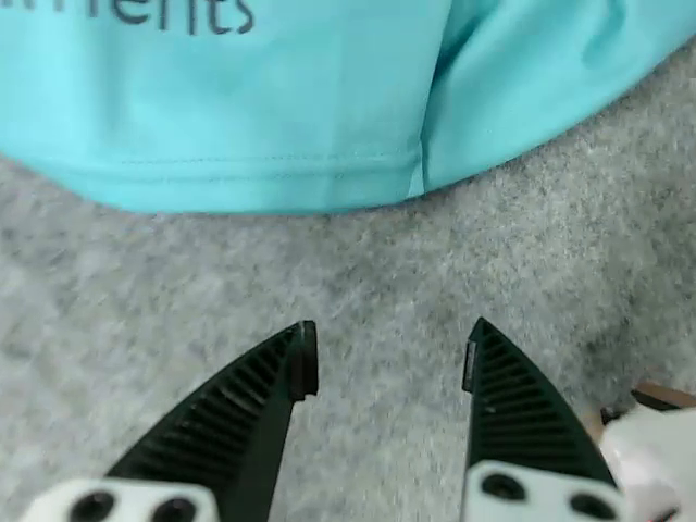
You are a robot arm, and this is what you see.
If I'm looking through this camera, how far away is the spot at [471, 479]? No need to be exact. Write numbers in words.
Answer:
three inches
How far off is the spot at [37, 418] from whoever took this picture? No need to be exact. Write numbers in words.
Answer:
eight inches
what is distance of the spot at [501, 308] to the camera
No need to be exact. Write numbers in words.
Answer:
eight inches
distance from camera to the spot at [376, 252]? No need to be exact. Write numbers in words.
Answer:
eight inches
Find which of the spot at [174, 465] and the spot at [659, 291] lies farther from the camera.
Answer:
the spot at [659, 291]
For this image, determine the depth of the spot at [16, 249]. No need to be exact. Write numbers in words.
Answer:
eight inches
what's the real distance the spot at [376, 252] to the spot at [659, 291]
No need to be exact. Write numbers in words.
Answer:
five inches
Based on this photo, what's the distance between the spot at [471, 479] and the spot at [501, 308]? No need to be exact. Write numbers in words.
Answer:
five inches
